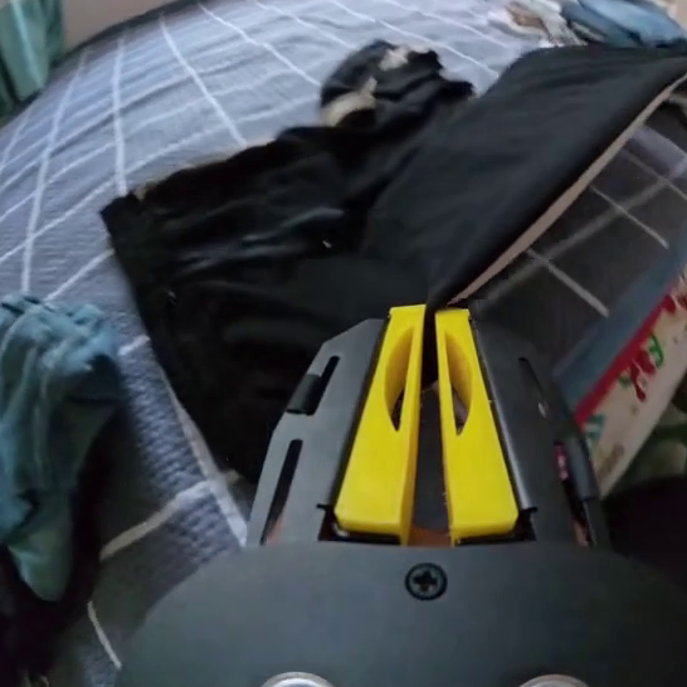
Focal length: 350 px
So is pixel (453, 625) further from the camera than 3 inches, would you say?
No.
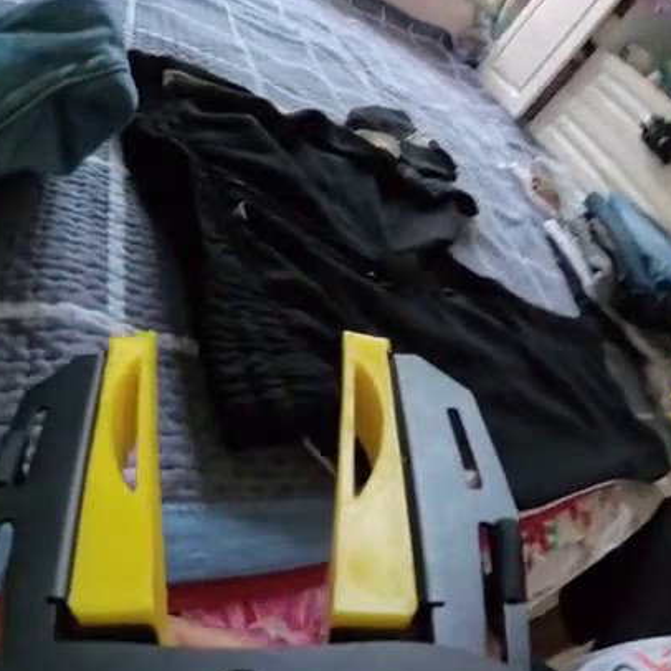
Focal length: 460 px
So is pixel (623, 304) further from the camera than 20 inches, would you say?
Yes.
